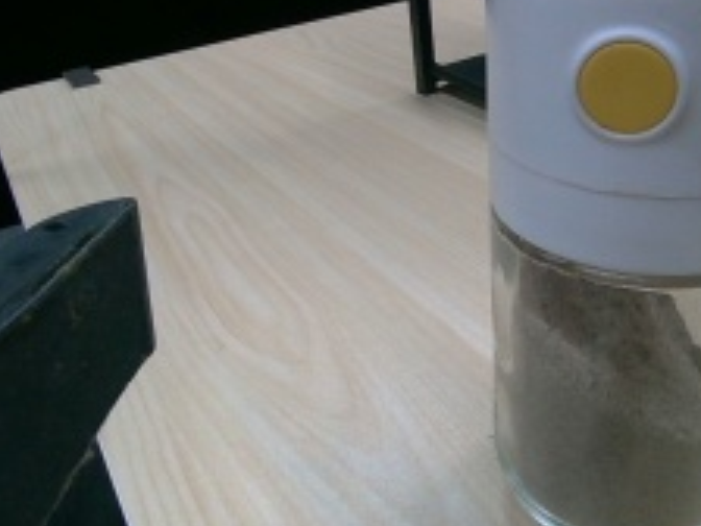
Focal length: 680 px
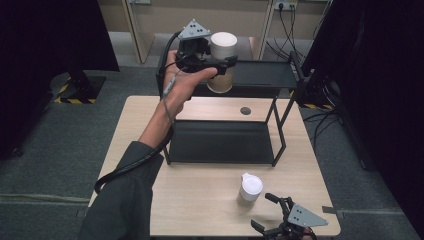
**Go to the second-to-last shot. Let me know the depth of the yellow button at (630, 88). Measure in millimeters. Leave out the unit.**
108

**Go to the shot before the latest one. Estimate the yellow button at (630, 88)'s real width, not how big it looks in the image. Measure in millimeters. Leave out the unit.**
15

